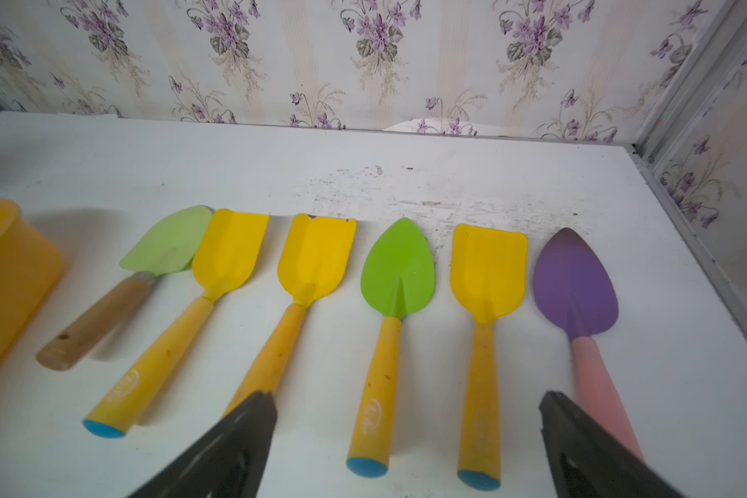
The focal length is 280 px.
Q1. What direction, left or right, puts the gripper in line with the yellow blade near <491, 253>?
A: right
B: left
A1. A: right

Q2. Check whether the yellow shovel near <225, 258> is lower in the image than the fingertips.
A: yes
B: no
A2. B: no

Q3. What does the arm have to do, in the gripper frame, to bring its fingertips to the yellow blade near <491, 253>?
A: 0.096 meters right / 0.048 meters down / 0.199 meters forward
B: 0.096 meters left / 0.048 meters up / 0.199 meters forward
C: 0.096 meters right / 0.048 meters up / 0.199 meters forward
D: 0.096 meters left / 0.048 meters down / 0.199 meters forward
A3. A: 0.096 meters right / 0.048 meters down / 0.199 meters forward

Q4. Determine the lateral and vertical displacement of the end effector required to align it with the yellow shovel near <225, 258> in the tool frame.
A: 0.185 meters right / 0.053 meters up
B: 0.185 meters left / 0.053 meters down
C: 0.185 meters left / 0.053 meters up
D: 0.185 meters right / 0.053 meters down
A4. B: 0.185 meters left / 0.053 meters down

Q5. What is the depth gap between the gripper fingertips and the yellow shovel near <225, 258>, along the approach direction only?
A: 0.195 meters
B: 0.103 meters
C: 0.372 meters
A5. A: 0.195 meters

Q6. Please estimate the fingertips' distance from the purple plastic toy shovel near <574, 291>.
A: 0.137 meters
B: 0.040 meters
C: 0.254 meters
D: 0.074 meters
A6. C: 0.254 meters

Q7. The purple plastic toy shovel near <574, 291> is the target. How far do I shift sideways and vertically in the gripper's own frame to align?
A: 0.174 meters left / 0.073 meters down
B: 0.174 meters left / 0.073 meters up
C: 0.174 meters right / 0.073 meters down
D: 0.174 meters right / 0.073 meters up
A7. C: 0.174 meters right / 0.073 meters down

